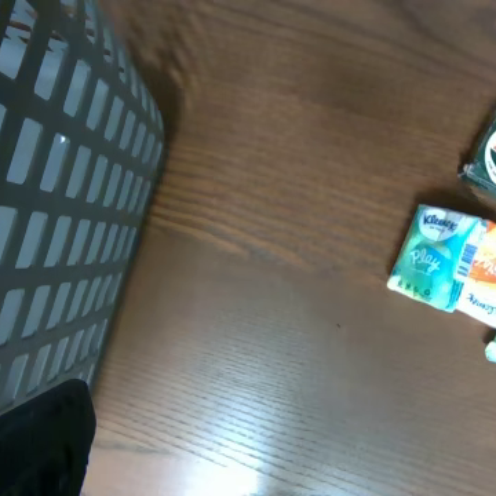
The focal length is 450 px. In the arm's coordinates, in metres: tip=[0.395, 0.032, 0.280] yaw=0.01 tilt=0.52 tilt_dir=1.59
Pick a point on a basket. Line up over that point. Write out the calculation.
Basket: at (0, 248)
Spot straight below the gripper: (303, 310)
Gap right in the image ≈ -0.128 m
Gap up in the image ≈ 0.037 m
Image right, in the arm's axes = (cos(yaw), sin(yaw)) = (cos(0.01), sin(0.01)) = (1.000, 0.010)
Image up, in the arm's axes = (-sin(yaw), cos(yaw)) = (-0.010, 1.000)
Move = gap right × image right + gap up × image up = -0.128 × (1.000, 0.010) + 0.037 × (-0.010, 1.000) = (-0.128, 0.036) m
New position = tip + move = (0.395, 0.032) + (-0.128, 0.036) = (0.267, 0.068) m
Length of the move = √((-0.128)² + 0.036²) = 0.133 m
Lined up before moving (within 0.02 m)? 0.133 ≥ 0.02, so no
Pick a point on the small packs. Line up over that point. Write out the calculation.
Small packs: at (433, 255)
Spot straight below the gripper: (303, 310)
Gap right in the image ≈ 0.098 m
Gap up in the image ≈ 0.045 m
Image right, in the arm's axes = (cos(yaw), sin(yaw)) = (cos(0.01), sin(0.01)) = (1.000, 0.010)
Image up, in the arm's axes = (-sin(yaw), cos(yaw)) = (-0.010, 1.000)
Move = gap right × image right + gap up × image up = 0.098 × (1.000, 0.010) + 0.045 × (-0.010, 1.000) = (0.098, 0.046) m
New position = tip + move = (0.395, 0.032) + (0.098, 0.046) = (0.493, 0.078) m
Length of the move = √(0.098² + 0.046²) = 0.108 m
Lined up before moving (within 0.02 m)? 0.108 ≥ 0.02, so no
